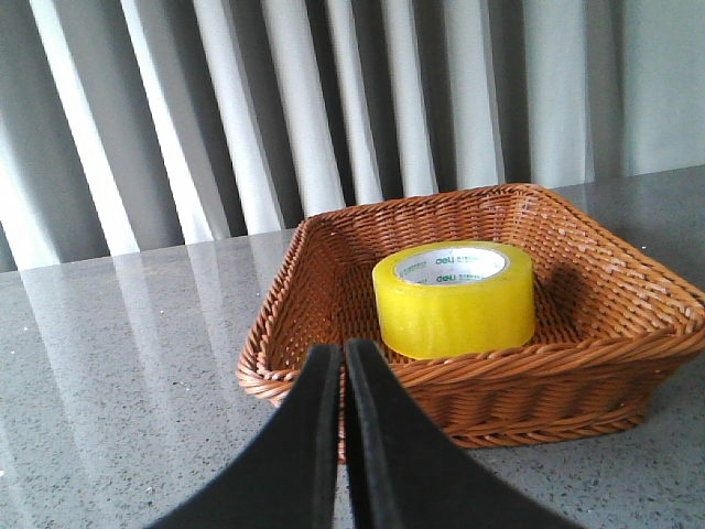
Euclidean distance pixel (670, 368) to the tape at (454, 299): 12cm.
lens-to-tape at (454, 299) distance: 33cm.
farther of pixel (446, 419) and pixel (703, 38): Pixel (703, 38).
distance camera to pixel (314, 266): 49cm.
